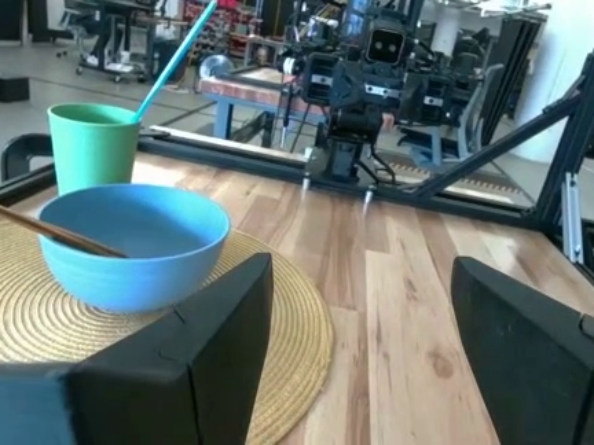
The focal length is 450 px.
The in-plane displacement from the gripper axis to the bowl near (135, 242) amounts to 20.6 centimetres left and 13.4 centimetres down.
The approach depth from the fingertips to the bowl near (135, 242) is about 30.6 centimetres.
